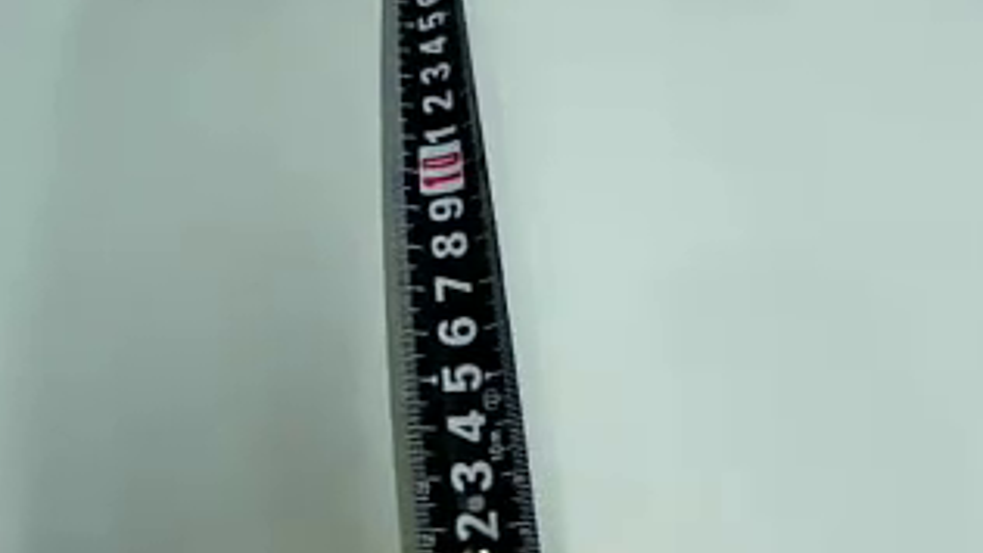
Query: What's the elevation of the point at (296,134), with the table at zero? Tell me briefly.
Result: It's 0.0 cm up.
